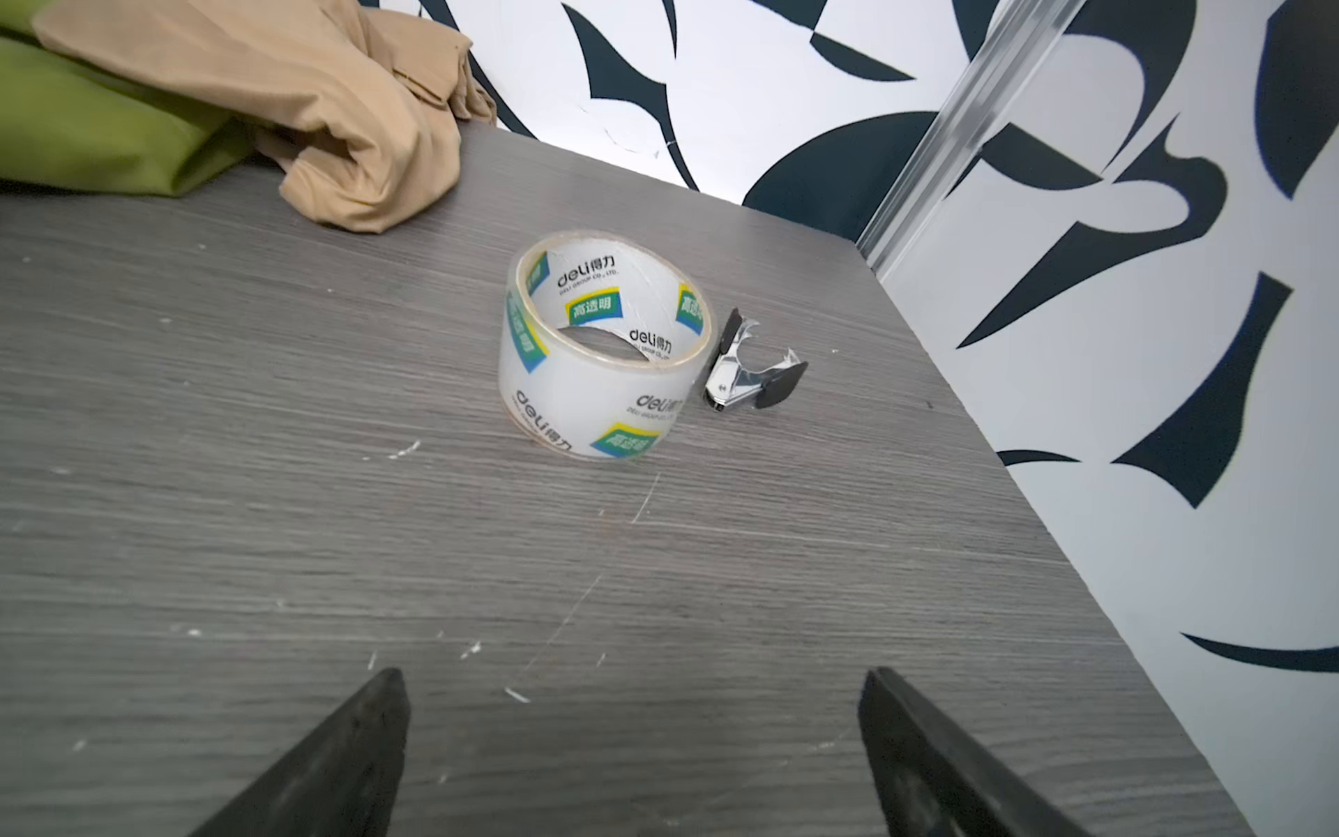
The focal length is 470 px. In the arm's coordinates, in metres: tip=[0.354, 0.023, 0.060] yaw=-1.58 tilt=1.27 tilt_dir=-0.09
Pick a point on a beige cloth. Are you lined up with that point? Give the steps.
Beige cloth: at (360, 77)
Where the gripper would land, going straight down: (586, 754)
Offset right in the picture ≈ -0.144 m
Offset up in the picture ≈ 0.247 m
Picture right, in the arm's axes = (cos(yaw), sin(yaw)) = (cos(-1.58), sin(-1.58)) = (-0.009, -1.000)
Picture up, in the arm's axes = (-sin(yaw), cos(yaw)) = (1.000, -0.009)
Move = offset right × picture right + offset up × picture up = -0.144 × (-0.009, -1.000) + 0.247 × (1.000, -0.009) = (0.248, 0.142) m
Target = tip + move = (0.354, 0.023) + (0.248, 0.142) = (0.602, 0.165) m
Length of the move = √(0.248² + 0.142²) = 0.286 m
Lined up (within 0.02 m)? 0.286 ≥ 0.02, so no
